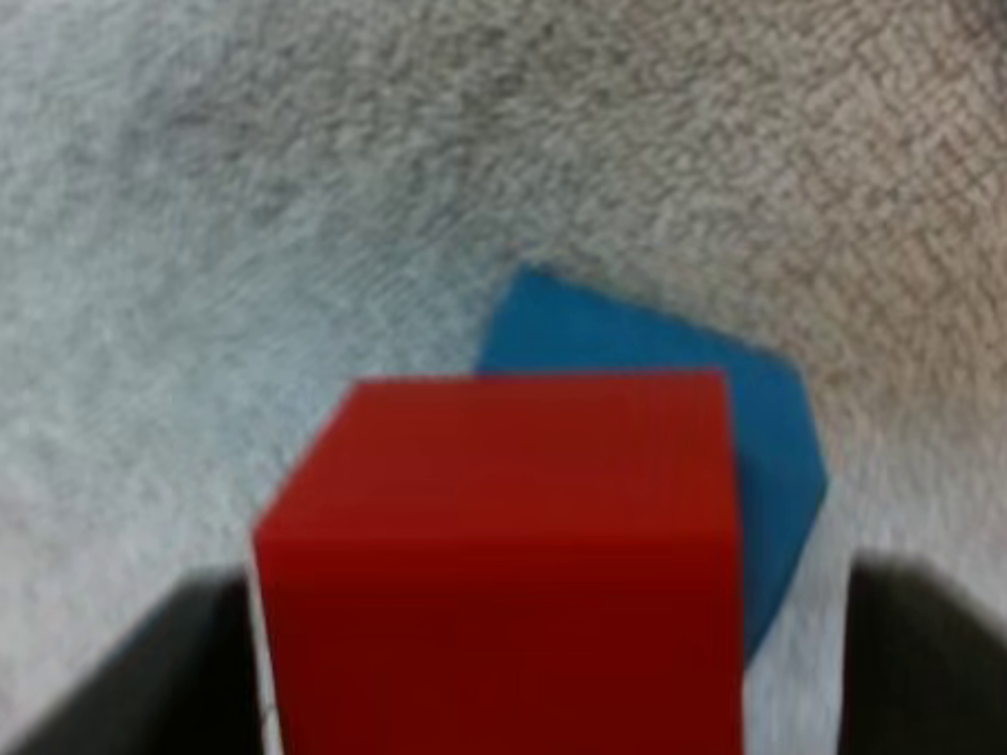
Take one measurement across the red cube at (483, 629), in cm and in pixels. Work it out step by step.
True span ~ 3.6 cm
Edge pixels: (267, 631), (740, 627)
Span in the image = sqrt((740 - 267)**2 + (631 - 627)**2) = 473 px
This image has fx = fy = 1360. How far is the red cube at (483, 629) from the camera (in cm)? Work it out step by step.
Depth = focal length * true span / span in the image = 1360 * 3.6 / 473 = 10.4 cm
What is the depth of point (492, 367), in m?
0.171
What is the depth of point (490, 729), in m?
0.107
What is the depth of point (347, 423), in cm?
12.9
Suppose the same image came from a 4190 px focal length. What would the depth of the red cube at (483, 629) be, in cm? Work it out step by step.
Depth = focal length * true span / span in the image = 4190 * 3.6 / 473 = 31.9 cm
